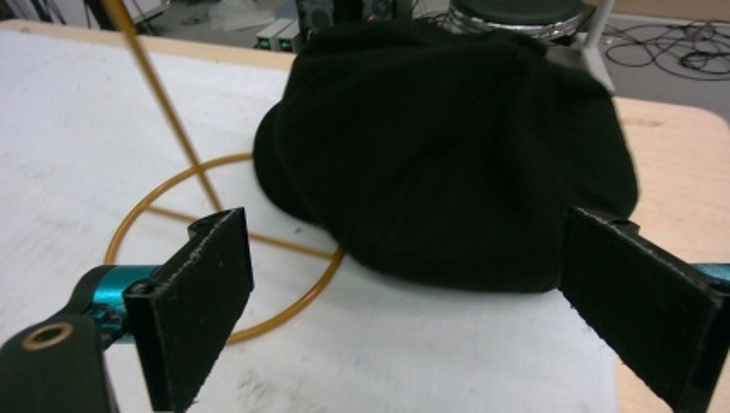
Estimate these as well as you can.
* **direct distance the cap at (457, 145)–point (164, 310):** 16.0 cm
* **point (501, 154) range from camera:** 18.9 cm
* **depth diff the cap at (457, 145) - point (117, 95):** -19.5 cm
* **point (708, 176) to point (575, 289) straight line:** 29.4 cm
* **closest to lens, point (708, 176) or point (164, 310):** point (164, 310)
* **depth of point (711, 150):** 30.9 cm
